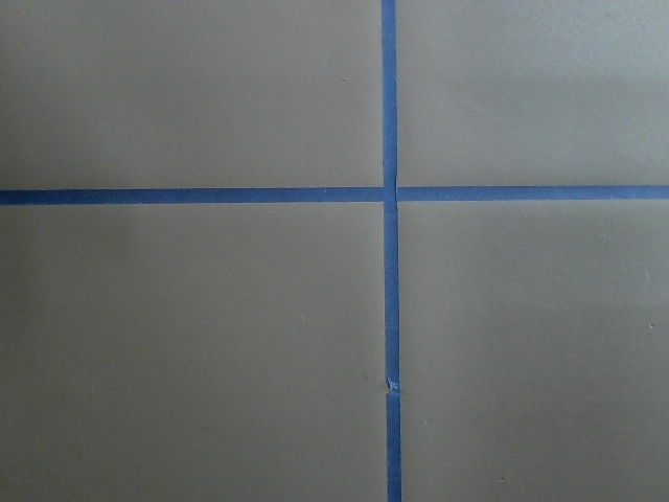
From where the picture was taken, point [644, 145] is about 13.7 inches away.
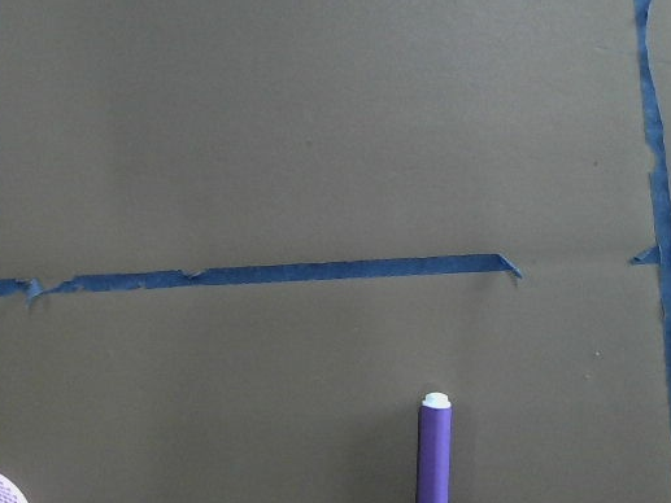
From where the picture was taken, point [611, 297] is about 12.8 inches away.
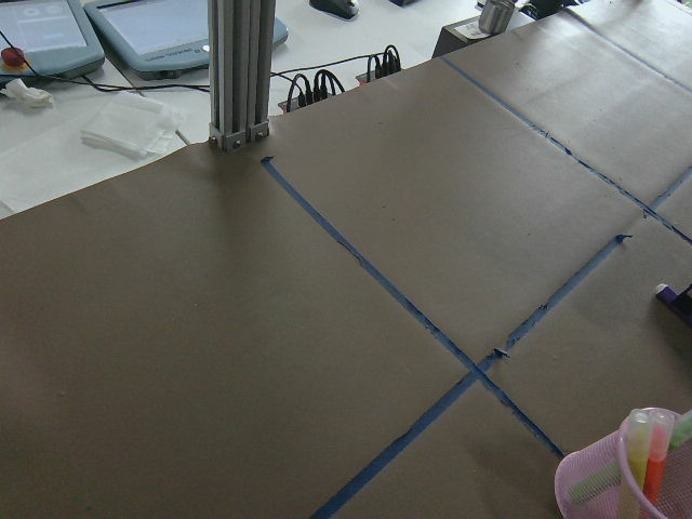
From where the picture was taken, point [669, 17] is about 44.7 inches away.
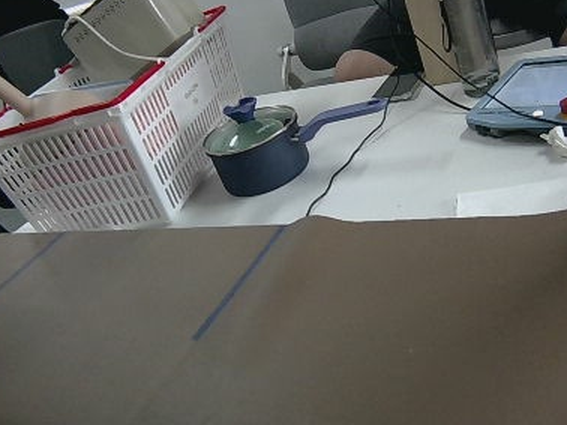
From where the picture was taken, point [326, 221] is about 31.2 inches away.
